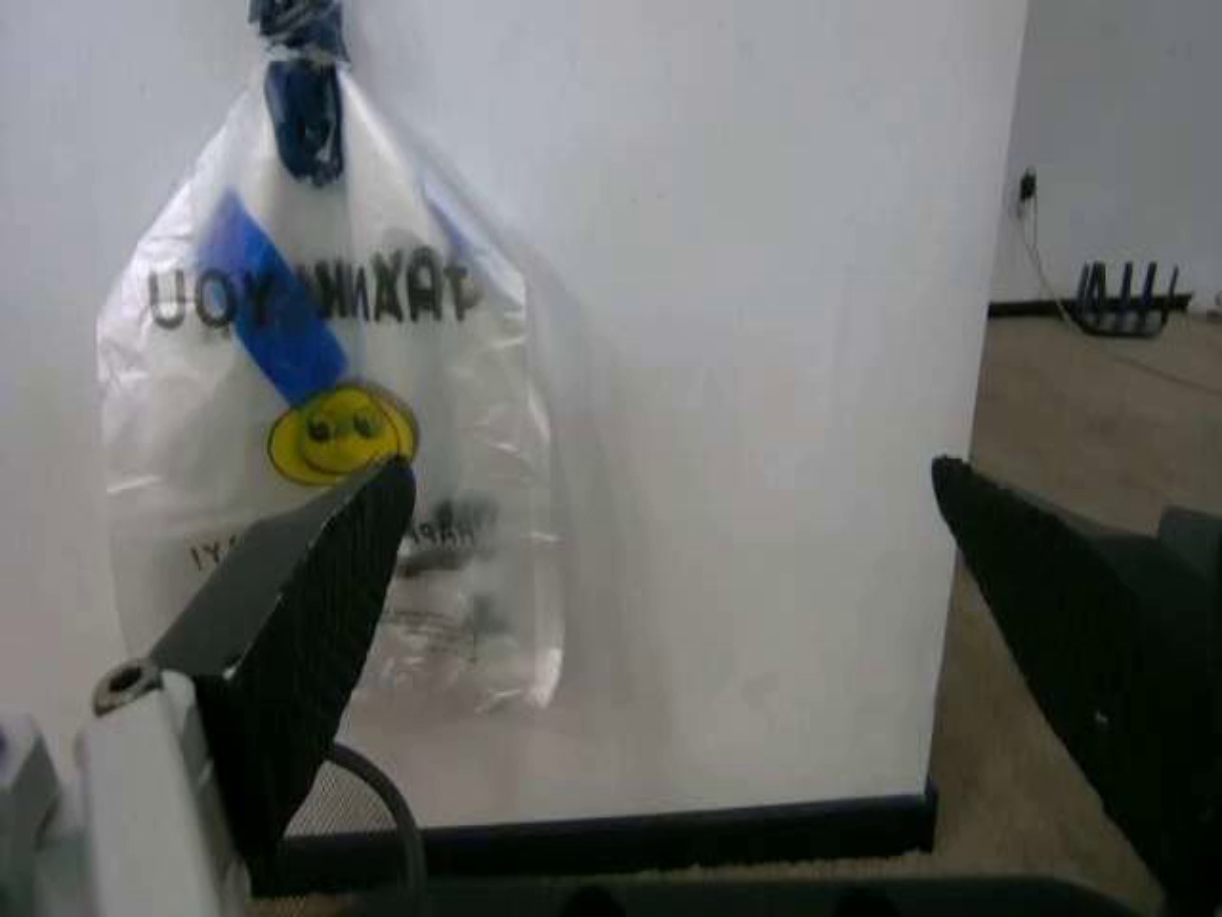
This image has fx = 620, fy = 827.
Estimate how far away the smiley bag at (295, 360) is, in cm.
41.6
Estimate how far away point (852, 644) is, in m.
0.549
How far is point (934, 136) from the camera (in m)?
0.455
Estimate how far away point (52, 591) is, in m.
0.515
